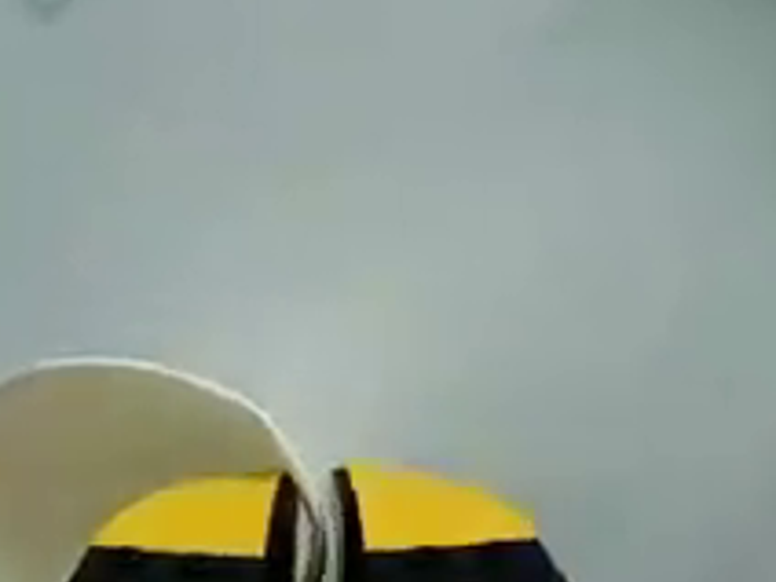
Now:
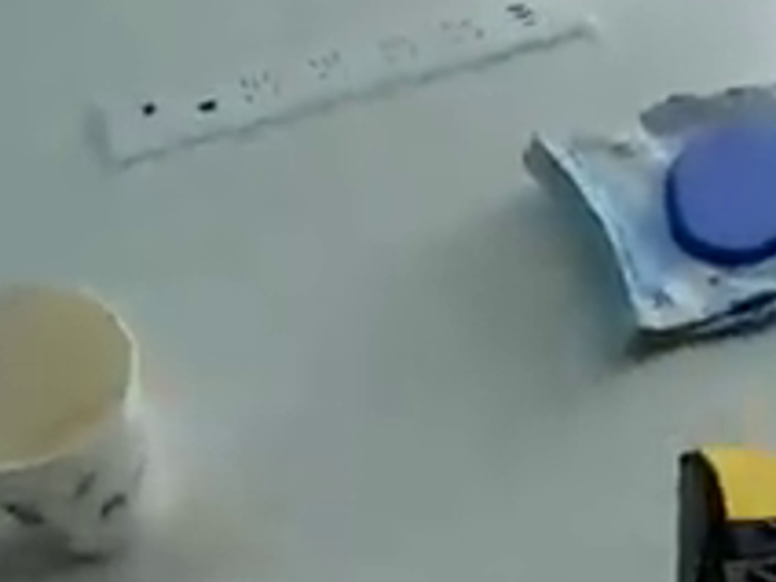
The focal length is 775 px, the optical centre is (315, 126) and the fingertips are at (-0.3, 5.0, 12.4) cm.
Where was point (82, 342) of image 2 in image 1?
[122, 401]
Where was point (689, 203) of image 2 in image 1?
out of view
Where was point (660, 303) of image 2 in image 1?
out of view
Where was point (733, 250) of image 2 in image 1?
out of view
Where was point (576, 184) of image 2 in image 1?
out of view
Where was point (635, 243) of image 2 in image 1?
out of view
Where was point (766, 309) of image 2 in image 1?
out of view
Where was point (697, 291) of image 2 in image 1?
out of view
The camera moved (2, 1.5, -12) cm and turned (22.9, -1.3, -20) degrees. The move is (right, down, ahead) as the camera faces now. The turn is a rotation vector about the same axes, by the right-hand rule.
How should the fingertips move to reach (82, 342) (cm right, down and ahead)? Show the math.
Same point in image 1: (122, 401)
Lens distortion: significant, but it mostly cancels in the depth
Without the rotation = (122, 401) rotated by (-22.9, 1.3, 20) degrees = (-68, 709)
Parallax in y = 709 - 342 = 367 px
Pixels from centre = 709 - 126 = 583 px
Depth = (focal length × move down - pixels from centre × move ahead) / parallax = (775 × 1.5 - 583 × (-12)) / 367 = (1162.5 - (-6996)) / 367 = 8158.5 / 367 = 22.2 cm
Right of the camera ≈ -7.1 cm
Down from the camera ≈ 6.6 cm
Offset = (right, down, depth) - fingertips = (-7.1, 6.6, 22.2) - (-0.3, 5.0, 12.4) = (-6.8, 1.6, 9.8) cm
Would closing now pinch that exact spot? no
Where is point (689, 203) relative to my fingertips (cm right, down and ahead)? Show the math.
Same point in image 1: out of view, so can't triangulate
Depth by eye ≈ 31.2 cm
Right of the camera ≈ 16.5 cm
Down from the camera ≈ 3.4 cm
Offset = (right, down, depth) - fingertips = (16.5, 3.4, 31.2) - (-0.3, 5.0, 12.4) = (16.8, -1.6, 18.8) cm
Would closing now pinch that exact spot? no
